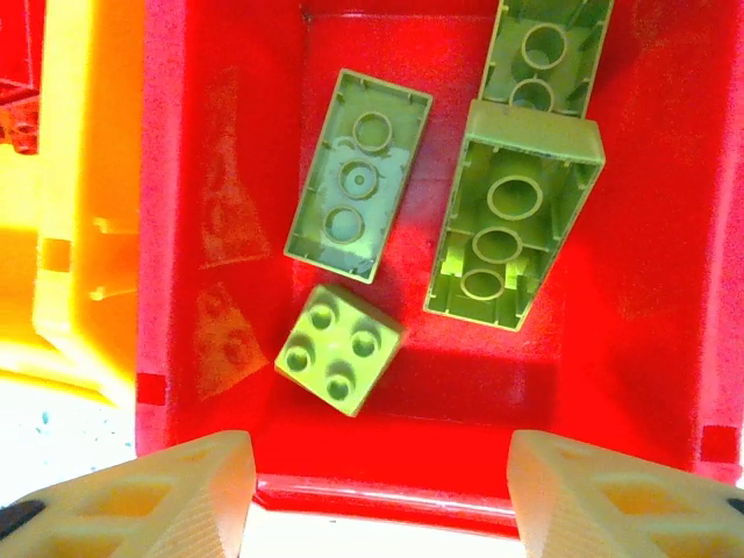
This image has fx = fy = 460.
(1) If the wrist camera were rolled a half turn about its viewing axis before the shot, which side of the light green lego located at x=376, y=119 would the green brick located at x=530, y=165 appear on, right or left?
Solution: left
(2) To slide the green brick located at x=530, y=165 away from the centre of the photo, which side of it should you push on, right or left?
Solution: left
